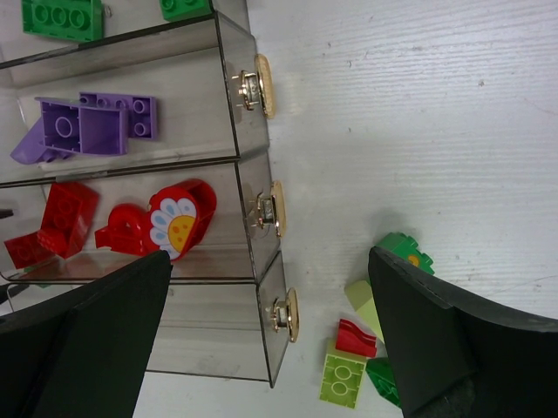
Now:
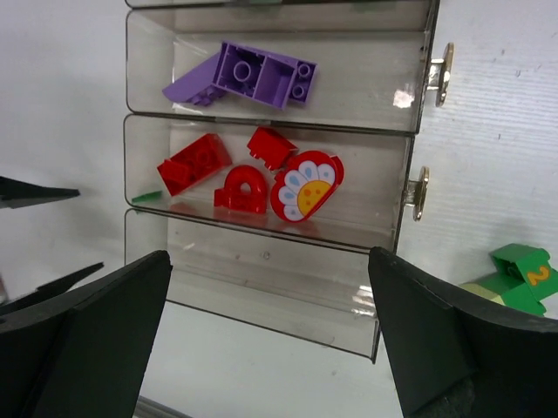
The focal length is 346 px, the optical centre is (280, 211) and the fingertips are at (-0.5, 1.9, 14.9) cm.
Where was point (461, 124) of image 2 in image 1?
[311, 126]
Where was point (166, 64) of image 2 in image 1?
[14, 124]
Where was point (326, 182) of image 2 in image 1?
[189, 216]
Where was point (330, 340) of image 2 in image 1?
[235, 369]
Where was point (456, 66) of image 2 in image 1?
[289, 68]
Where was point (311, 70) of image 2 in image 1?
[146, 104]
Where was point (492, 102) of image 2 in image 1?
[333, 97]
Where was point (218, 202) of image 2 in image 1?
[101, 246]
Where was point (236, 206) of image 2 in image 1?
[120, 249]
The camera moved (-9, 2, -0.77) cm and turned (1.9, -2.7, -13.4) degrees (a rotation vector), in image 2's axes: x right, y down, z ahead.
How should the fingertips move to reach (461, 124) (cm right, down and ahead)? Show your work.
In image 1: (311, 126)
Lens distortion: small
Without the rotation = (311, 126) rotated by (-1.9, 2.7, 13.4) degrees = (345, 149)
Disparity in x = 345 - 461 = -116 px
Pixels from centre = 345 - 280 = 65 px
Depth = (focal length * move right - pixels from centre * move ahead) / disparity = (346 * (-9) - 65 * (-0.77)) / (-116) = (-3114 - (-50.05)) / (-116) = -3063.95 / (-116) = 26.4 cm
Right of the camera ~ 14.0 cm
Down from the camera ~ -6.7 cm
Offset = (right, down, depth) - fingertips = (14.0, -6.7, 26.4) - (-0.5, 1.9, 14.9) = (14.5, -8.6, 11.5) cm
Would the fingertips close on that exact spot? no
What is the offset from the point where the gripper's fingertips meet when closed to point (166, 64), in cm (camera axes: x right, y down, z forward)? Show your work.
In image 1: (14, 124)
Lens distortion: small
Without the rotation = (14, 124) rotated by (-1.9, 2.7, 13.4) degrees = (66, 84)
Disparity in x = 66 - 166 = -100 px
Pixels from centre = 66 - 280 = -214 px
Depth = (focal length * move right - pixels from centre * move ahead) / disparity = (346 * (-9) - (-214) * (-0.77)) / (-100) = (-3114 - 164.78) / (-100) = -3278.78 / (-100) = 32.8 cm
Right of the camera ~ -10.9 cm
Down from the camera ~ -14.1 cm
Offset = (right, down, depth) - fingertips = (-10.9, -14.1, 32.8) - (-0.5, 1.9, 14.9) = (-10.4, -16.0, 17.9) cm
Would the fingertips close on that exact spot? no
